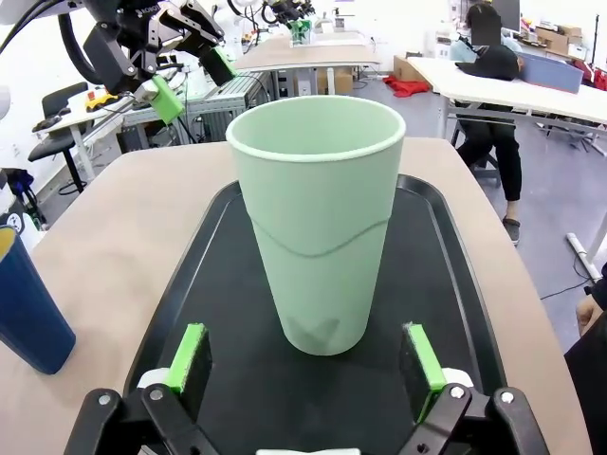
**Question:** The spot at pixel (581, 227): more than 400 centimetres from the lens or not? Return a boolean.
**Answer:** false

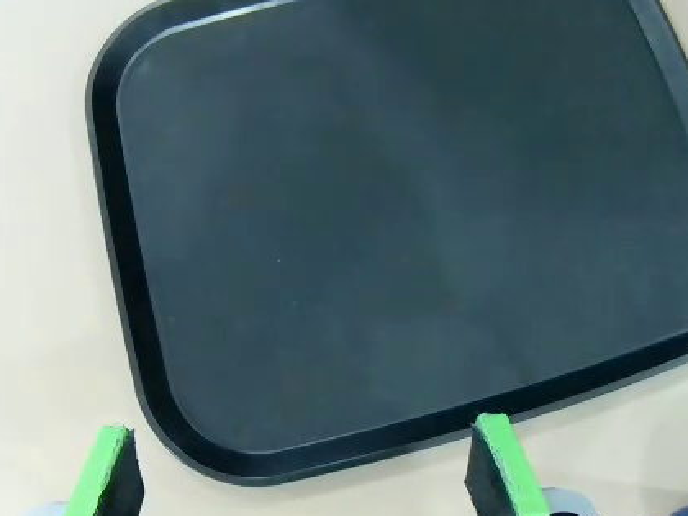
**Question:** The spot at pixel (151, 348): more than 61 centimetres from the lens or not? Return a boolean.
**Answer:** false

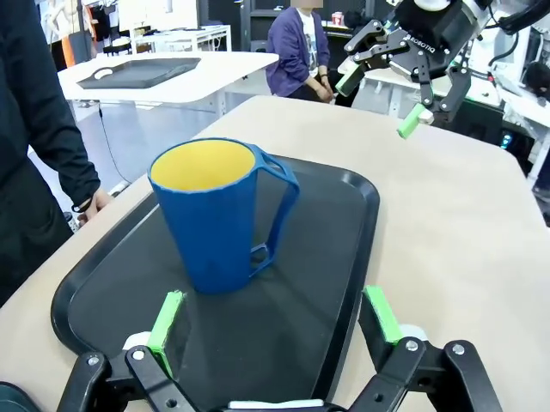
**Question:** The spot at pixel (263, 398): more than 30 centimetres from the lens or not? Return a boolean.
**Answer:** false

